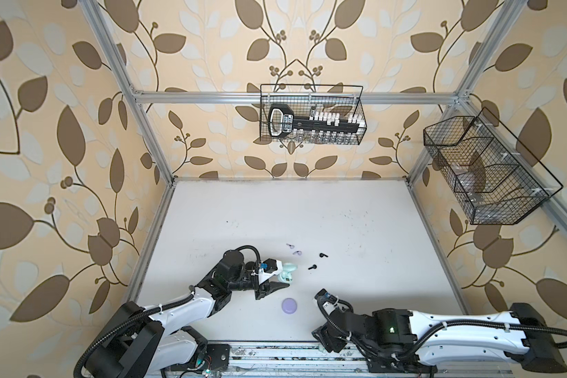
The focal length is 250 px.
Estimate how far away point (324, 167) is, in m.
1.22
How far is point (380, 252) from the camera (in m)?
0.98
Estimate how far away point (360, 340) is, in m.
0.55
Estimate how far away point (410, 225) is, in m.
1.06
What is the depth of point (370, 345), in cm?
56.9
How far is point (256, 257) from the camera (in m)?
0.69
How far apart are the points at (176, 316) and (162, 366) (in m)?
0.14
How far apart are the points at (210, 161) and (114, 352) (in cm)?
88.2
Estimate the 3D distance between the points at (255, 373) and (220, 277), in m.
0.31
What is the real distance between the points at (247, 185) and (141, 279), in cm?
58.6
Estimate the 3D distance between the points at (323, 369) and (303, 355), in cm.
6.6
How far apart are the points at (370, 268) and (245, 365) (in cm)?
53.7
